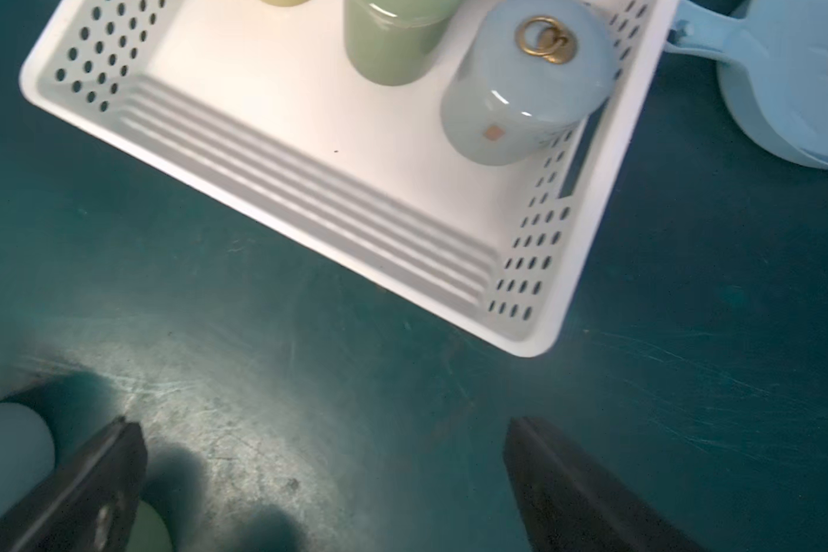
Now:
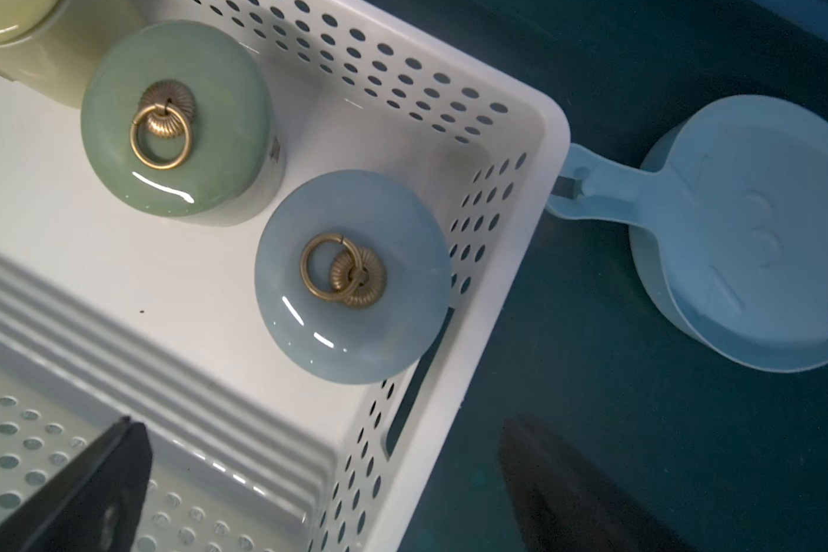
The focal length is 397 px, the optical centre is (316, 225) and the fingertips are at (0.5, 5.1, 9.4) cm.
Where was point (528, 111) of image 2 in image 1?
out of view
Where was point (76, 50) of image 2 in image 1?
out of view
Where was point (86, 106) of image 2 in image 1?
out of view
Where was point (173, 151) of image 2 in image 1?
out of view
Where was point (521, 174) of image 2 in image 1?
out of view
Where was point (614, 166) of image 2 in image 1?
[709, 14]
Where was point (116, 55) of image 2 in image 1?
out of view
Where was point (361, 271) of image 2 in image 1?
[560, 40]
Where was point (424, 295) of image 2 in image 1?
[601, 60]
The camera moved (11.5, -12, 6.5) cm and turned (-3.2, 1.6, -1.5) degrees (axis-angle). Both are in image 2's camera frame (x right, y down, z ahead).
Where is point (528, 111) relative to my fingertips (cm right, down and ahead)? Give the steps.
Same point in image 1: out of view, so can't triangulate
Depth by eye ≈ 17.5 cm
Right of the camera ≈ 9.3 cm
Down from the camera ≈ -4.7 cm
Offset = (right, down, depth) − fingertips = (9.3, -4.7, 17.5) − (0.5, 5.1, 9.4) = (8.8, -9.8, 8.1) cm
Between the fingers? no
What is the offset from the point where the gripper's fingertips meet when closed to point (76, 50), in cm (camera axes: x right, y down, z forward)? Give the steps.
Same point in image 1: out of view, so can't triangulate
Depth by eye ≈ 19.2 cm
Right of the camera ≈ -11.7 cm
Down from the camera ≈ -7.9 cm
Offset = (right, down, depth) − fingertips = (-11.7, -7.9, 19.2) − (0.5, 5.1, 9.4) = (-12.2, -13.0, 9.8) cm
Between the fingers? no
